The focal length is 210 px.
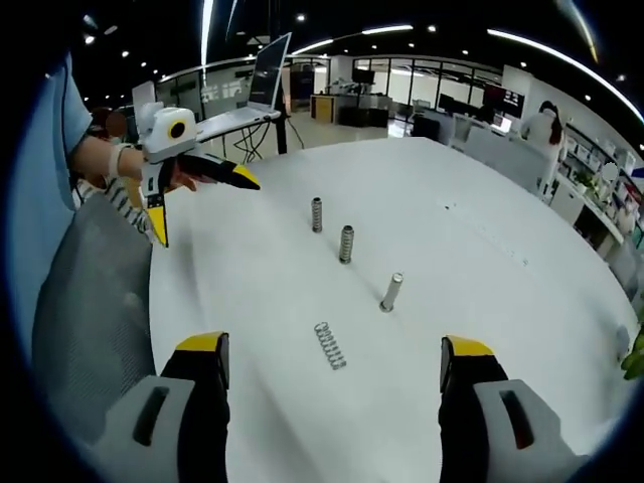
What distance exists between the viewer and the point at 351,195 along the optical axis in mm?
436

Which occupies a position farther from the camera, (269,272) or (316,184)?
(316,184)

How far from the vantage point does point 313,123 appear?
4.527 metres

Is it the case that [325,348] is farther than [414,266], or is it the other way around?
[414,266]

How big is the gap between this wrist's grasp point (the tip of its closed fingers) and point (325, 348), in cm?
9.3

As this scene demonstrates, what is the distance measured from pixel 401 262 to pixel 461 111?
5.250m

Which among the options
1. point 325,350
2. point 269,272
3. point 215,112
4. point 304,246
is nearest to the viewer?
point 325,350

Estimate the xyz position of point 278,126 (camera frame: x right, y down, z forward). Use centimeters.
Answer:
(-19.0, -43.6, 67.4)

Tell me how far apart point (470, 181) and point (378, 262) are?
20.31 inches

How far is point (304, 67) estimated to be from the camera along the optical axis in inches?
165.86

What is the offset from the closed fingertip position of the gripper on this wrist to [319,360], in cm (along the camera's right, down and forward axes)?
(-1.5, 5.5, 7.0)

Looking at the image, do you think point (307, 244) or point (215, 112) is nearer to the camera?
point (307, 244)

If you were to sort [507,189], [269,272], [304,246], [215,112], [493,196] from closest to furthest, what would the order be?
[269,272], [304,246], [493,196], [507,189], [215,112]

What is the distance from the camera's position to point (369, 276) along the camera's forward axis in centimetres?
28.0

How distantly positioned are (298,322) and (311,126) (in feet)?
16.069

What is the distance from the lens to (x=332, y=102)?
3.991 metres

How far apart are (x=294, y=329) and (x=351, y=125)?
16.589 ft

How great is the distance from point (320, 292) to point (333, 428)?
0.161 m

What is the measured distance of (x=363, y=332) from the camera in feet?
0.723

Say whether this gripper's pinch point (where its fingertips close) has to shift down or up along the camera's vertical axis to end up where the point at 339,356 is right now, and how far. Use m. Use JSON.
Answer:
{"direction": "down", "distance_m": 0.052}

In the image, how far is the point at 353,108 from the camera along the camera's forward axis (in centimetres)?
409.8

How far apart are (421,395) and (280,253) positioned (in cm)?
26.2

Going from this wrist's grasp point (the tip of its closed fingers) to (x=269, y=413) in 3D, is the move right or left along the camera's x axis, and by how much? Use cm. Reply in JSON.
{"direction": "left", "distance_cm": 6.2}

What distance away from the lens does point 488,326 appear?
213 millimetres

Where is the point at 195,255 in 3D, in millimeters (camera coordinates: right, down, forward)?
(-221, 15, 300)

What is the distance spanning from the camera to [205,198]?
0.435 m

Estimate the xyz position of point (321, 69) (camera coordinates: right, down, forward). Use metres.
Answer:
(-0.253, -4.935, 4.481)
